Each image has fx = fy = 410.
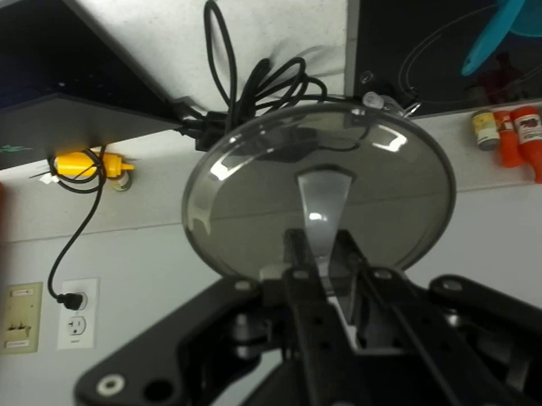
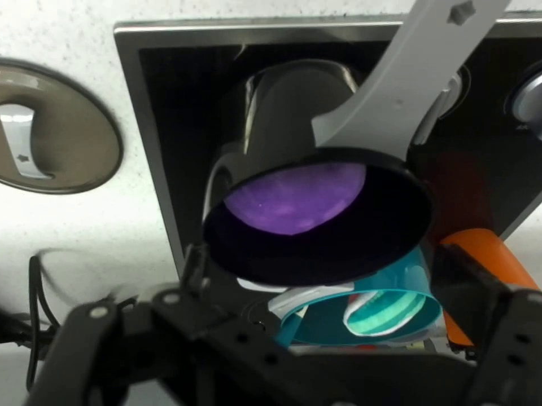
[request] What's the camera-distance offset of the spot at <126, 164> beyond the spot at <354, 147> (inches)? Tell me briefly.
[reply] Estimated 4.4 in.
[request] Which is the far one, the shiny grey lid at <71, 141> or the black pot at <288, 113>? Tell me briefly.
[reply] Looks like the shiny grey lid.
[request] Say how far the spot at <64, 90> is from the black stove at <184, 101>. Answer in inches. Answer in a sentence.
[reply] The distance is about 2.6 in.
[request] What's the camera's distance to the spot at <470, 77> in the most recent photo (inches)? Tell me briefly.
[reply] Depth: 9.4 in.
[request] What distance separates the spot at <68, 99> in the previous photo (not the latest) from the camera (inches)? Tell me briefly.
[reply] Around 12.7 in.
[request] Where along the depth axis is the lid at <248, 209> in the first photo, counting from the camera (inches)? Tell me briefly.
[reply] Roughly 6.9 in from the viewpoint.
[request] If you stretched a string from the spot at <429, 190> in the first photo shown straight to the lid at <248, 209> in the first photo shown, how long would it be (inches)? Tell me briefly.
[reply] Estimated: 2.9 in.
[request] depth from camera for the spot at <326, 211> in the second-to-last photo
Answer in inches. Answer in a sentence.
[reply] The camera is 6.3 in from the spot at <326, 211> in the second-to-last photo.
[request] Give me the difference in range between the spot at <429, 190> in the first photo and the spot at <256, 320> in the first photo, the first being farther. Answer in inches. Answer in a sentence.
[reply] I'd say 2.1 in.
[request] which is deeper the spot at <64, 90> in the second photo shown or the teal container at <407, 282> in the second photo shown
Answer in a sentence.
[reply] The teal container at <407, 282> in the second photo shown is the farther one.
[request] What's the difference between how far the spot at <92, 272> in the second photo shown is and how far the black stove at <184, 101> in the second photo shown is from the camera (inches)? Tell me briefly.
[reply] Close to 6.7 in.
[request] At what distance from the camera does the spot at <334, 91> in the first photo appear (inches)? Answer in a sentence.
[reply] I'd say 21.0 in.
